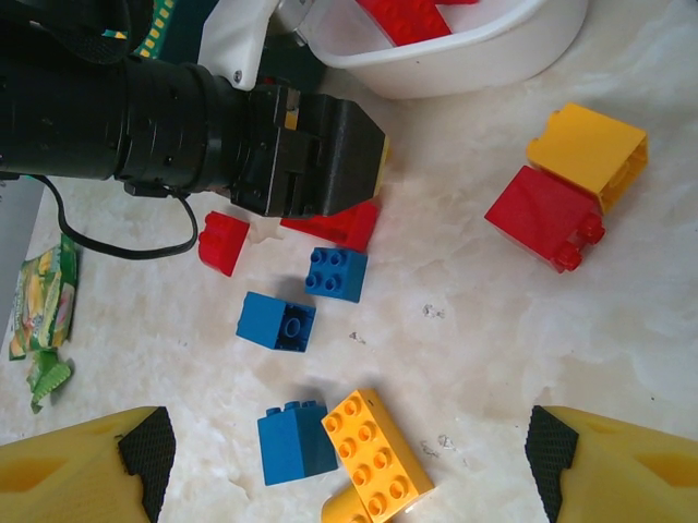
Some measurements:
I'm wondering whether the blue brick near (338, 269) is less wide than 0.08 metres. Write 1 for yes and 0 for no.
1
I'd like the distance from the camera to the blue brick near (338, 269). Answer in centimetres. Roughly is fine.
Depth: 27 centimetres.
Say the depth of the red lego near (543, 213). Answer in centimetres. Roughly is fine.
Around 20 centimetres.
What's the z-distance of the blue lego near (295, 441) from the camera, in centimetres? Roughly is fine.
I'd say 25 centimetres.
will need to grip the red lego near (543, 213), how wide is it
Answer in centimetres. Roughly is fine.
About 5 centimetres across.
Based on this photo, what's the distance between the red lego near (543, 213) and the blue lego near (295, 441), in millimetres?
About 181 millimetres, straight-line.
